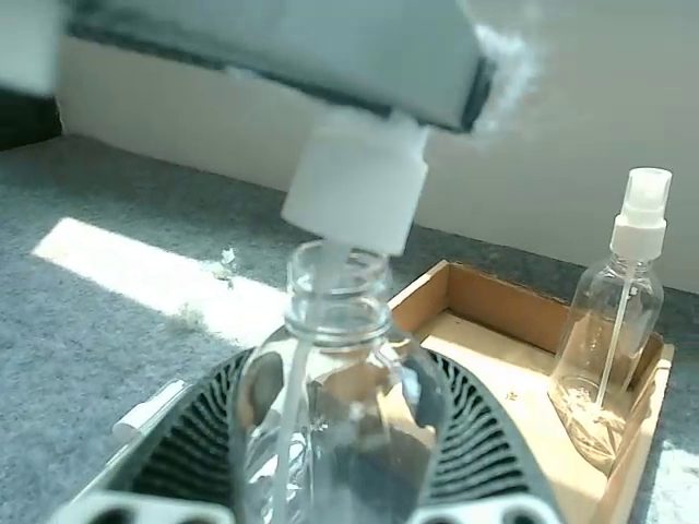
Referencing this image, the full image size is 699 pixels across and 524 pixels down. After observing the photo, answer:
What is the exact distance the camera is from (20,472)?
24.2 cm

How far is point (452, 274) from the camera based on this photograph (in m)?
0.36

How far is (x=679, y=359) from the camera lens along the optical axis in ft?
1.12

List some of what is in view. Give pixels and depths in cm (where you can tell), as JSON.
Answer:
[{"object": "clear bottle", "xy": [329, 460]}, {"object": "cardboard box", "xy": [513, 317], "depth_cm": 34.2}]

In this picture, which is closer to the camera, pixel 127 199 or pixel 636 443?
pixel 636 443

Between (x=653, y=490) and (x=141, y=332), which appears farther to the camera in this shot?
(x=141, y=332)

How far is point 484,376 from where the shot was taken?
0.32 meters

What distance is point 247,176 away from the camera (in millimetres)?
573

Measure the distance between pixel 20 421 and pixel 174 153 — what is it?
0.41 meters

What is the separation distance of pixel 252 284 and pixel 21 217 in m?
0.26

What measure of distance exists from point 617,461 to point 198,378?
0.24 m

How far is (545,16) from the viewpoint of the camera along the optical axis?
1.216 feet

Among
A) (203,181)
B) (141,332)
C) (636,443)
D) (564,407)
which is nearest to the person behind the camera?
(636,443)

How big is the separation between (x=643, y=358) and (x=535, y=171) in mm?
190

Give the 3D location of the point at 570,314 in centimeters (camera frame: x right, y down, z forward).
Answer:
(12.2, 3.0, 28.7)

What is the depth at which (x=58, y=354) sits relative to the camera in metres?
0.32

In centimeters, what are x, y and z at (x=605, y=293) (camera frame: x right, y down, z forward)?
(12.9, 1.6, 26.2)

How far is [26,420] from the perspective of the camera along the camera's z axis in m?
0.27
